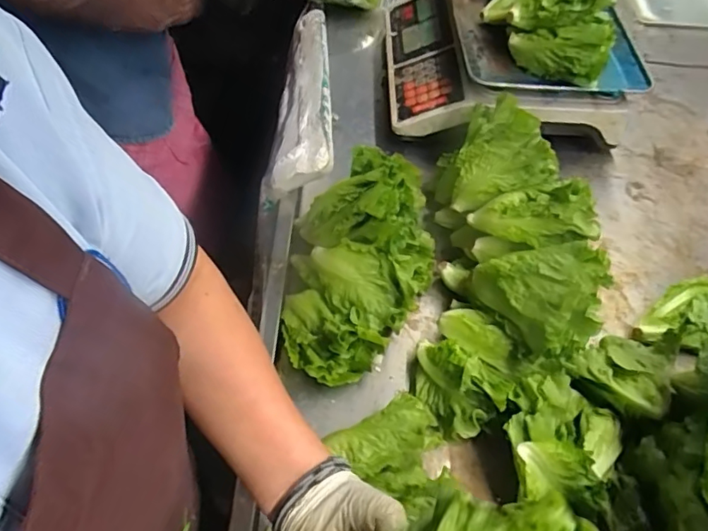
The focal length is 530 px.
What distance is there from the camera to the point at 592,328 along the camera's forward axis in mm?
476

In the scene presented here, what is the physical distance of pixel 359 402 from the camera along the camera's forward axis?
1.737 ft

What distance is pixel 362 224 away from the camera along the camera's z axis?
534mm

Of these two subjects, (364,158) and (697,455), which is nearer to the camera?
(697,455)

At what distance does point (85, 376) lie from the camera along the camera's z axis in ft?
0.749

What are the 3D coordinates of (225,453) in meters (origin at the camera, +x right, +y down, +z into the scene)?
(-0.092, 0.135, 0.382)

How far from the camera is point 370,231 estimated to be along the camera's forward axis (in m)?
0.528

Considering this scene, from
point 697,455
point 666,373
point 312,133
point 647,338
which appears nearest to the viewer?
point 697,455

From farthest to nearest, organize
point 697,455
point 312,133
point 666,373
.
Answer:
point 312,133
point 666,373
point 697,455

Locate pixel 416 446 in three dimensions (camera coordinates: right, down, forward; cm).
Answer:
(5.4, 15.7, 46.1)

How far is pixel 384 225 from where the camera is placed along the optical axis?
519 mm

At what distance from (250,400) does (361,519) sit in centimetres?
11.2

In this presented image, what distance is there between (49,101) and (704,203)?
2.502 ft

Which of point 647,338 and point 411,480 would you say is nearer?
point 411,480

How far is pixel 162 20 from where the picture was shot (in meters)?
0.664

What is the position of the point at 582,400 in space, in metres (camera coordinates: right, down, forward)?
(0.215, 0.127, 0.501)

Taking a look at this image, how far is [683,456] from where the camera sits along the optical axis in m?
0.417

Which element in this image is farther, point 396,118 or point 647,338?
point 396,118

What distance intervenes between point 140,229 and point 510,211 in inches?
14.57

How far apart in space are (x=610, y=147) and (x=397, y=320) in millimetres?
431

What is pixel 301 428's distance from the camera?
0.389 m

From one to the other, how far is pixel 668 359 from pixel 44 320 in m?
0.520

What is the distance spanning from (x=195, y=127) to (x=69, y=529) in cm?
96.1
